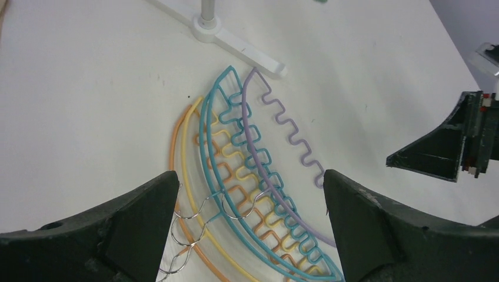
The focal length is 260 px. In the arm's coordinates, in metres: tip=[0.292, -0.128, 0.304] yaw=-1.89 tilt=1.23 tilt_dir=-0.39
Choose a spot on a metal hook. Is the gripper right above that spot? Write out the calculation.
Metal hook: at (262, 193)
Spot straight below the gripper: (216, 210)
Offset right in the picture ≈ 0.078 m
Offset up in the picture ≈ 0.029 m
Picture right, in the arm's axes = (cos(yaw), sin(yaw)) = (cos(-1.89), sin(-1.89)) = (-0.314, -0.949)
Picture up, in the arm's axes = (-sin(yaw), cos(yaw)) = (0.949, -0.314)
Move = offset right × picture right + offset up × picture up = 0.078 × (-0.314, -0.949) + 0.029 × (0.949, -0.314) = (0.003, -0.083) m
New position = tip + move = (0.292, -0.128) + (0.003, -0.083) = (0.295, -0.211) m
Distance to move = √(0.003² + (-0.083)²) = 0.083 m
Lined up (within 0.02 m)? 0.083 ≥ 0.02, so no
